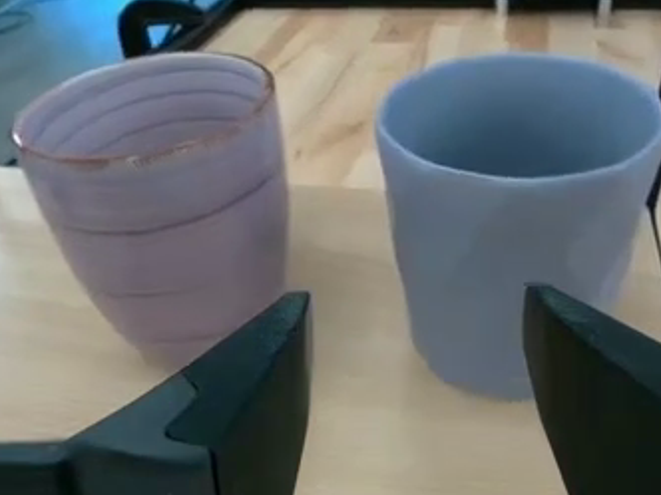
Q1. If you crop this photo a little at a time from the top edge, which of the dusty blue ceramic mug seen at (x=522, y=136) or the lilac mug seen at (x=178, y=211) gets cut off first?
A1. the dusty blue ceramic mug

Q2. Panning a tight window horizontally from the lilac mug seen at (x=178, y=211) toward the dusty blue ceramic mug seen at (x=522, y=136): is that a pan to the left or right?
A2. right

